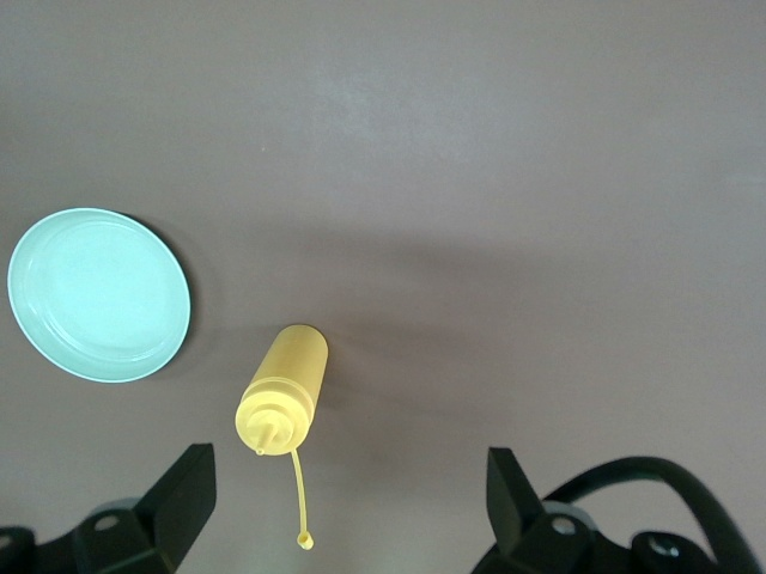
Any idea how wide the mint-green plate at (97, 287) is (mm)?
~200 mm.
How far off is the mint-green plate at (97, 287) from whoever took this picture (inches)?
~21 in.
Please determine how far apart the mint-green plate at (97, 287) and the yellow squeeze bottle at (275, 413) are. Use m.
~0.30 m.
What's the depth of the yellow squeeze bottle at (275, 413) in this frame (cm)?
~37 cm.
